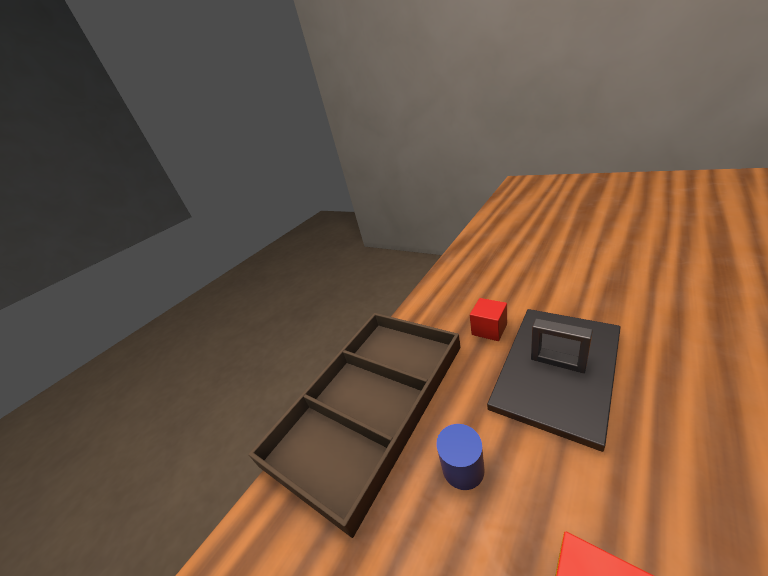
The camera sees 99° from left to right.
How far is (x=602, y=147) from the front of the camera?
1616 millimetres

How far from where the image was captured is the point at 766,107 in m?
1.267

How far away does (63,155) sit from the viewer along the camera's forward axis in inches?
155.71

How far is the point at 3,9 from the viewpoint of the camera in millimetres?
3424

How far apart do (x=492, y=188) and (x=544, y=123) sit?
1.450 feet

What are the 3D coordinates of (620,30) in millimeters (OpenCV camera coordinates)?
(981, -1068, 1357)

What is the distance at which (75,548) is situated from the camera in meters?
1.320

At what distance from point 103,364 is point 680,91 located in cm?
367.4

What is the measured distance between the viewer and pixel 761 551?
0.297m

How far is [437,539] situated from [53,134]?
18.639 feet

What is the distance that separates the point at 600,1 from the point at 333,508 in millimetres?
1967

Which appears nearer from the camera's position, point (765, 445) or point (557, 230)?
point (765, 445)

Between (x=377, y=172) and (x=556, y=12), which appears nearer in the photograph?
(x=556, y=12)

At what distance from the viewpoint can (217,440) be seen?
159.6 cm

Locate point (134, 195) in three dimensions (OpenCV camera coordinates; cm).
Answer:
(-350.1, -129.8, 459.1)

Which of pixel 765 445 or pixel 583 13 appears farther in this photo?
pixel 583 13

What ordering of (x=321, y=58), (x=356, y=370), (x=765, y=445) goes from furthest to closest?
(x=321, y=58) > (x=356, y=370) > (x=765, y=445)

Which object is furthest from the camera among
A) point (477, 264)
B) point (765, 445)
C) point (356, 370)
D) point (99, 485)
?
point (99, 485)

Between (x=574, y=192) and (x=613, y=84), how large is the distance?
920 millimetres

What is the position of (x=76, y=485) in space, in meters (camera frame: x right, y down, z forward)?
(-1.471, 0.945, 1.565)

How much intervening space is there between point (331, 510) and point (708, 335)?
584mm

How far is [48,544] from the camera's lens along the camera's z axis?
1.358 meters

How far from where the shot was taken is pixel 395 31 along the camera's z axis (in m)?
1.816
